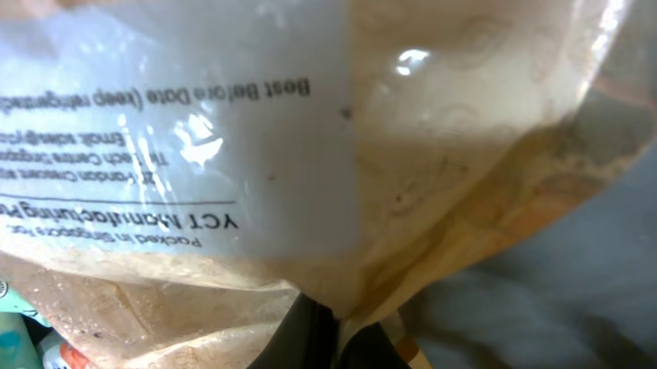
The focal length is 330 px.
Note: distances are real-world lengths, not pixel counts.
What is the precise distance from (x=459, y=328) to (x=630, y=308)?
0.048 metres

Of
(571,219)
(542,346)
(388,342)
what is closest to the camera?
(388,342)

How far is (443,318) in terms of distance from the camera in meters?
0.110

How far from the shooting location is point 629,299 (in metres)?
0.095

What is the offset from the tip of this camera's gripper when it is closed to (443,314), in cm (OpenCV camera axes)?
(3.8, 0.9, 1.4)

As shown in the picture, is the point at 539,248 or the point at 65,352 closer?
the point at 539,248

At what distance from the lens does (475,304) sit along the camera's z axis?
105 millimetres

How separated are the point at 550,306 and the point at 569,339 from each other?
1.6 centimetres

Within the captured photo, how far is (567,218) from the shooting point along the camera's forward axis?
0.282 feet

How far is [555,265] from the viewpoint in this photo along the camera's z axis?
0.305ft

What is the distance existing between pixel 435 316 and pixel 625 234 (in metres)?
0.057

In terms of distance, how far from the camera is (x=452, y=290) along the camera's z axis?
104 mm

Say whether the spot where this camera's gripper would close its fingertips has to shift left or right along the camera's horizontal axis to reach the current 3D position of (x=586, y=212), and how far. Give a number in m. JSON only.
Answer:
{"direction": "right", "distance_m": 0.066}

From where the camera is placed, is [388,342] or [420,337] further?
[420,337]

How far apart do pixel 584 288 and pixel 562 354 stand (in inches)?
1.09

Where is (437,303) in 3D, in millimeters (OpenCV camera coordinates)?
(35, 38, 107)

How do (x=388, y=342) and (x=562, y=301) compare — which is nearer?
(x=388, y=342)

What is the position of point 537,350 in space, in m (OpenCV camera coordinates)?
(0.068, 0.054, 0.108)

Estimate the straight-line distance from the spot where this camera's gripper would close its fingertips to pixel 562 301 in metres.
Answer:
0.071

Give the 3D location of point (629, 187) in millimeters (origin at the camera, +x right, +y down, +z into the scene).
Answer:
(71, 0, 78)

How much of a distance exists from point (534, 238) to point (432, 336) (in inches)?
1.89

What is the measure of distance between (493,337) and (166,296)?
0.106 m

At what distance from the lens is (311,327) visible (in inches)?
2.73

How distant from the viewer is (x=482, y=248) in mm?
94

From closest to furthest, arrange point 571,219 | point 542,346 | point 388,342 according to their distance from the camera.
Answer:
point 388,342, point 571,219, point 542,346

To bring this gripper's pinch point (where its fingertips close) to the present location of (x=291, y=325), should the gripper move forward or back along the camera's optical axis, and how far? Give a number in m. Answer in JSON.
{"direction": "back", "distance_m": 0.026}

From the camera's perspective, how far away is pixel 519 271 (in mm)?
96
